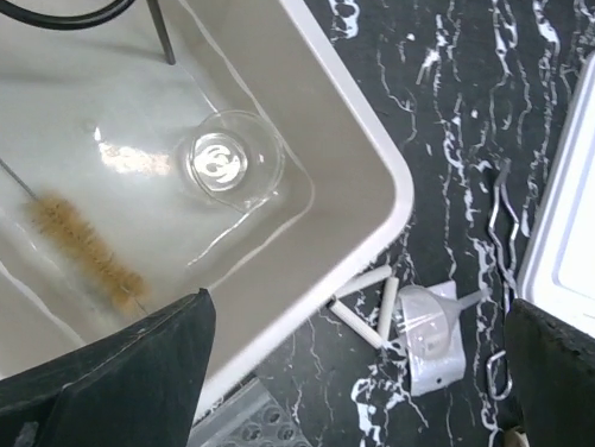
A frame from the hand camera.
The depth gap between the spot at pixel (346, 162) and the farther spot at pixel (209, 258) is 9 cm.
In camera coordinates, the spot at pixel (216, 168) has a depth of 38 cm.
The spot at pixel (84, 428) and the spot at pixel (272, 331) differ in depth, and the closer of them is the spot at pixel (84, 428).
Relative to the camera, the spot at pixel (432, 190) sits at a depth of 45 cm.
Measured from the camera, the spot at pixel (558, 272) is 48 cm away.
